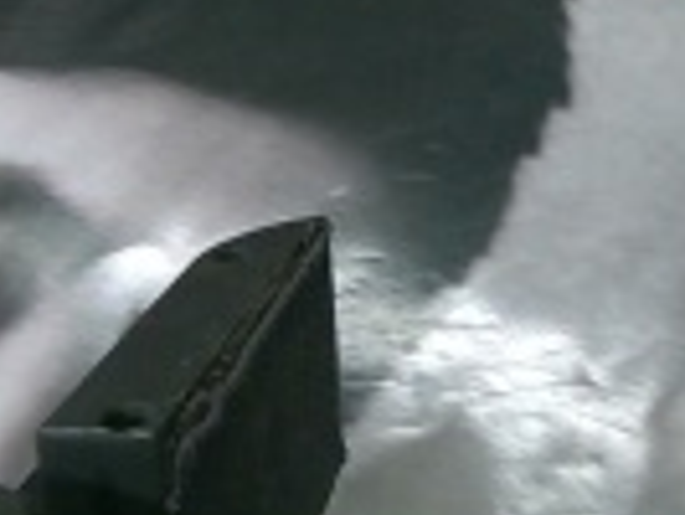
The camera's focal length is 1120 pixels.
- I need to know: is the cover at column 533, row 244 over 200 mm from the camera?
- Nope.
- Determine the distance from the cover at column 533, row 244 to the surface at column 69, row 43. Use millimetres.
- 67 mm.
- which is deeper the surface at column 208, row 301 or the surface at column 460, row 352
- The surface at column 460, row 352.
- Along the viewing direction, how far away is the surface at column 522, row 466 in millimetres?
- 108 mm.
- Report the depth value at the surface at column 584, row 383. Use millimetres.
- 110 mm.
- What distance is the surface at column 69, row 43 from the camera at in millimetres?
- 149 mm.
- Tell me the distance between the camera and the surface at column 327, row 105. Use millimetres.
- 133 mm.
- How far away does the surface at column 476, row 254 sit from the point where this was shot in millimetres?
- 119 mm.
